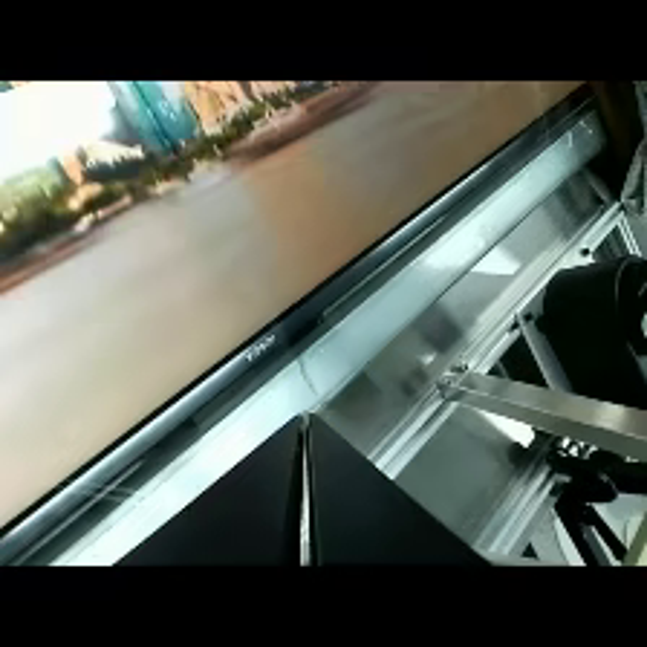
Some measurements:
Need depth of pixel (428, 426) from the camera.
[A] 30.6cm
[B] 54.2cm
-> [B] 54.2cm
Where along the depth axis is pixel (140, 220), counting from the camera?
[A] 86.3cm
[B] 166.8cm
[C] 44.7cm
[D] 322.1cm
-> [C] 44.7cm
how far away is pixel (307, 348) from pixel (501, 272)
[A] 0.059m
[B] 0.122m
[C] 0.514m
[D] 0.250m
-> [D] 0.250m
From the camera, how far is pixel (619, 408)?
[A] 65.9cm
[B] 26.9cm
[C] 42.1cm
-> [C] 42.1cm
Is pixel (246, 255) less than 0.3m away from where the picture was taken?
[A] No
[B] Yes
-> [A] No
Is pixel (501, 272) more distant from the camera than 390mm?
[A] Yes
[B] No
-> [A] Yes
